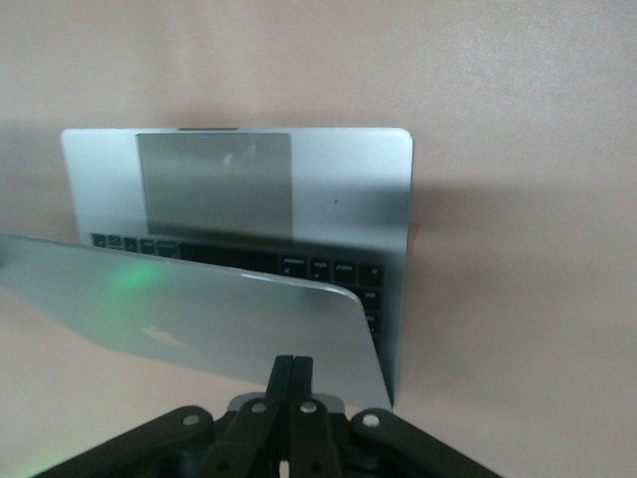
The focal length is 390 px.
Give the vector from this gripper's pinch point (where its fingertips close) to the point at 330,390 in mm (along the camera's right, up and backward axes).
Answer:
(18, -53, -125)

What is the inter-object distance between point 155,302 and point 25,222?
0.842 feet

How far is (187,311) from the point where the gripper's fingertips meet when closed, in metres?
0.104

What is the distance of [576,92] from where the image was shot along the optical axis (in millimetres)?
217

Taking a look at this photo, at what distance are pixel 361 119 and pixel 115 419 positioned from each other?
0.415 metres

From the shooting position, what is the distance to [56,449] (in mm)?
478

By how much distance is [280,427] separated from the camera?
0.120 metres

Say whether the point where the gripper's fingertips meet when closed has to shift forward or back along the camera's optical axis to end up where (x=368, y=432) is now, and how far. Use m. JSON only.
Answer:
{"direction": "back", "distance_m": 0.060}

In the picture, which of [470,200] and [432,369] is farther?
[432,369]

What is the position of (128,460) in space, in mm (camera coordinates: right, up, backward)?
(-47, -54, -93)

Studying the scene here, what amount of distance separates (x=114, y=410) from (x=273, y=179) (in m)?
0.333

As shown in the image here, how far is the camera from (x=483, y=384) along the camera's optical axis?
0.277m

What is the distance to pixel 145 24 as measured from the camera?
0.962 feet

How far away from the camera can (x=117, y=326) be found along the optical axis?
1.030 feet

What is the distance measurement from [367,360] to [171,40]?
27.0 cm

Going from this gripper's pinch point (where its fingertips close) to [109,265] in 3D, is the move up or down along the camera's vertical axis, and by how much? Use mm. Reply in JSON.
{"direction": "up", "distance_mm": 46}

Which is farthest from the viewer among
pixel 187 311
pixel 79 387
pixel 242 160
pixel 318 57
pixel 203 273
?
pixel 79 387

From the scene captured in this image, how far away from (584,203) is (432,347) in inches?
5.40

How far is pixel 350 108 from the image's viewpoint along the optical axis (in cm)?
25.9

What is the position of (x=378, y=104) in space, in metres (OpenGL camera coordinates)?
(0.038, 0.090, -0.253)

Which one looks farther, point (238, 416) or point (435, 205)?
point (435, 205)

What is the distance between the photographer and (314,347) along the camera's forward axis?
0.226 metres

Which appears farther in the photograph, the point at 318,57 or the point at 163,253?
the point at 163,253

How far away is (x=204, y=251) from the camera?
317mm

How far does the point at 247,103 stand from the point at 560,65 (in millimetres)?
201

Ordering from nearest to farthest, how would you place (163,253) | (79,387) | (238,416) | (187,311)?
(238,416) → (187,311) → (163,253) → (79,387)

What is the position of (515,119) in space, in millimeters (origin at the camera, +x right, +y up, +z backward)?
(117, 73, -230)
